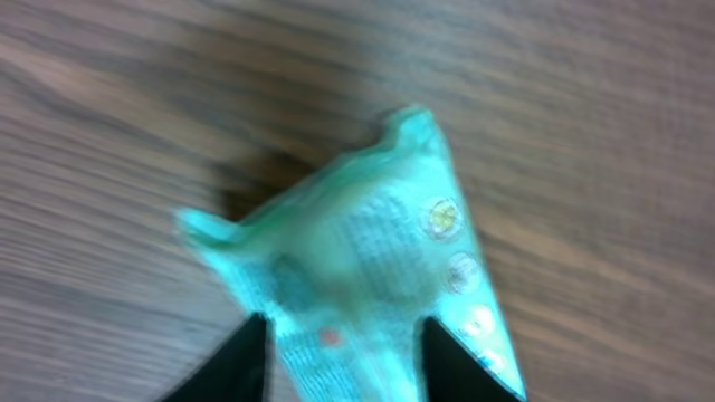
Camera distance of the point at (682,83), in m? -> That's 0.120m.
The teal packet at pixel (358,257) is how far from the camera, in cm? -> About 10.5cm.
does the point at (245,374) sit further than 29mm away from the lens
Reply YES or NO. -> YES.
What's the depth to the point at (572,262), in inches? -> It's about 5.3in away.
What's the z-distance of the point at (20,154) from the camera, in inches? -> Approximately 4.3in.
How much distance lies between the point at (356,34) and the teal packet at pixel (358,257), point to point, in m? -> Around 0.066m.
